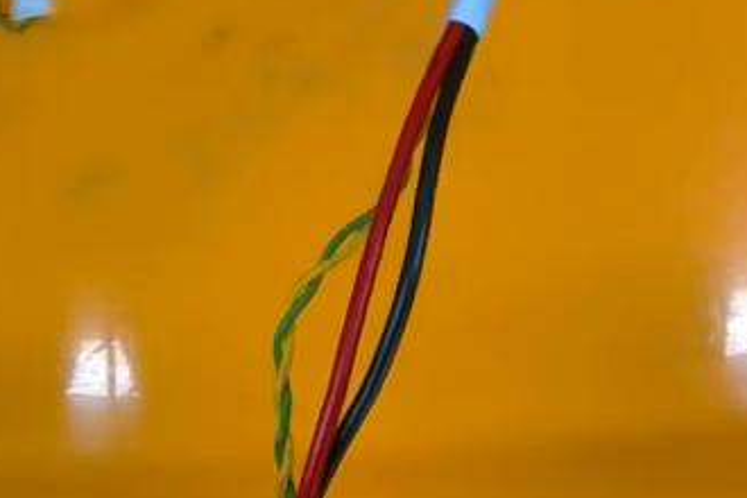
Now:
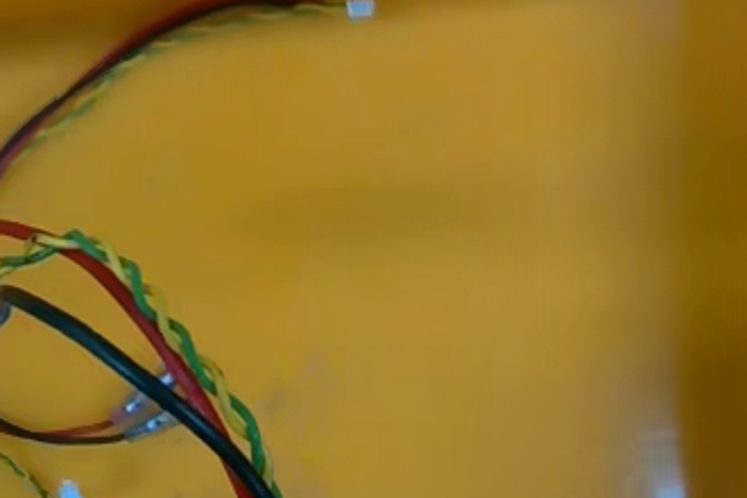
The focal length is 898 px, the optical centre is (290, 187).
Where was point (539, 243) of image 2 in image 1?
out of view
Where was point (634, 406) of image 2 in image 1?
out of view
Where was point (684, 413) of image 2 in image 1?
out of view
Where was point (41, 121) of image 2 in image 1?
out of view
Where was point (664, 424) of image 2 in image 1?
out of view
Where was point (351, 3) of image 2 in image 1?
out of view
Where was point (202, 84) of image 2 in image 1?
out of view
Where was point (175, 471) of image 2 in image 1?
out of view
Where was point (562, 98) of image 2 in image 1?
out of view
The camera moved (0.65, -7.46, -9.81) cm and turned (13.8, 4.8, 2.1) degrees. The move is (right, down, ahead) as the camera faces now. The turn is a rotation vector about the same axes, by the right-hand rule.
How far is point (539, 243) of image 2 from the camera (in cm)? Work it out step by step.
Match in image 1: out of view, so can't triangulate
Depth ≈ 23.2 cm
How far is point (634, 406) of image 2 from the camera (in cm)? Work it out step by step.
Match in image 1: out of view, so can't triangulate
Depth ≈ 24.3 cm
